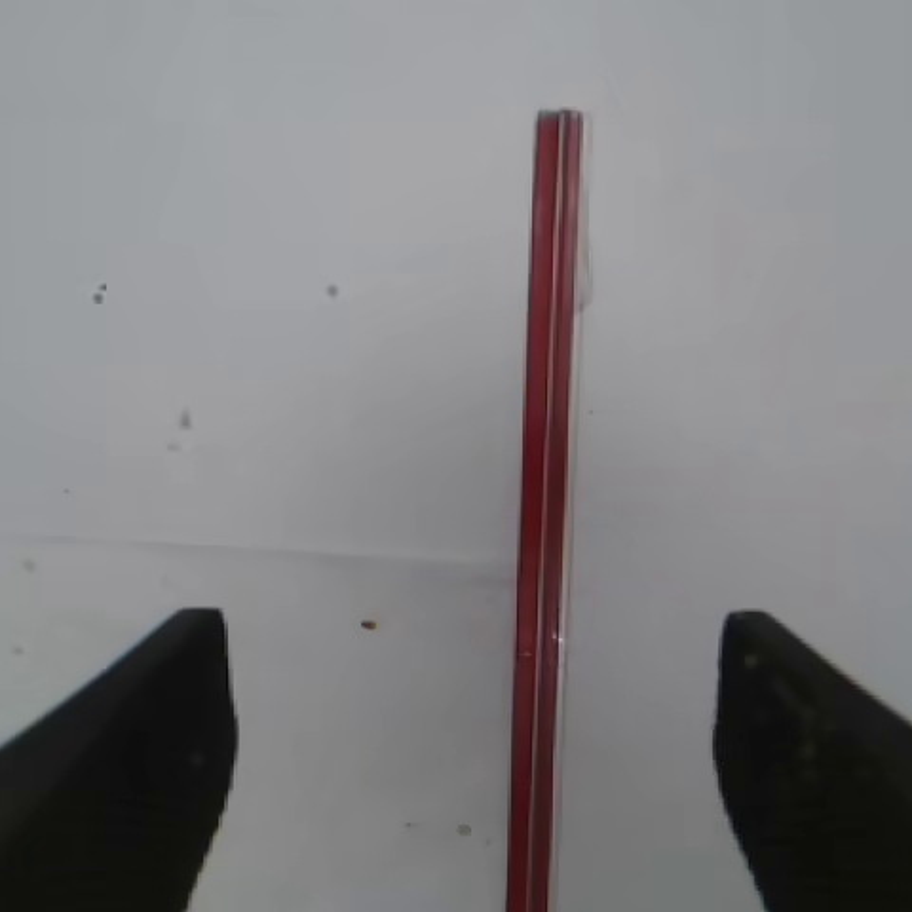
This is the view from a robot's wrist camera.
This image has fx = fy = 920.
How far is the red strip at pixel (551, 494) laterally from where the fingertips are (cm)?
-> Right 1.8 centimetres
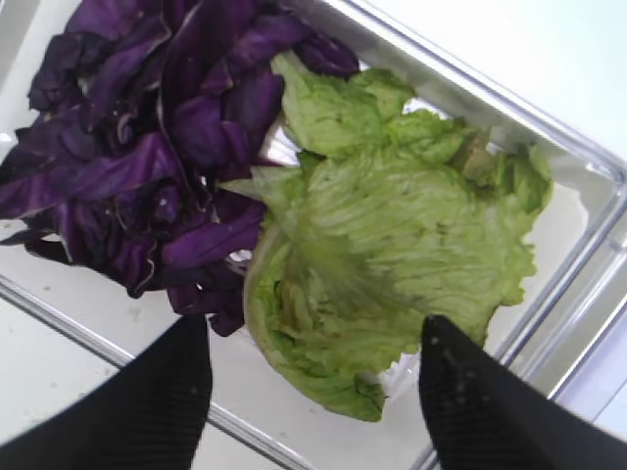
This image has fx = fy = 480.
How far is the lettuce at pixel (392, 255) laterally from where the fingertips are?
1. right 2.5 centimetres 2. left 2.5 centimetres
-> 1
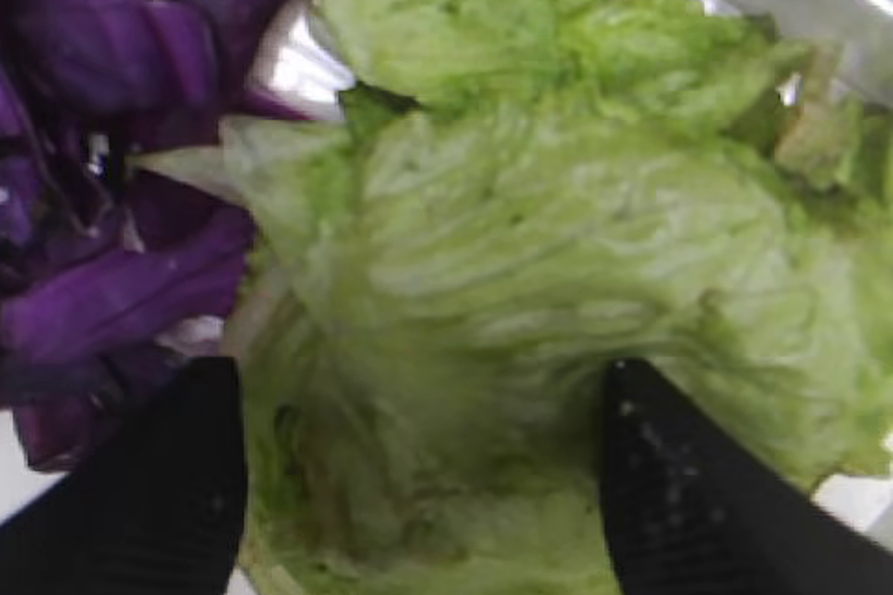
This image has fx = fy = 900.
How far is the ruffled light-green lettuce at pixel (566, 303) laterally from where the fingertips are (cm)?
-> Right 1.8 centimetres
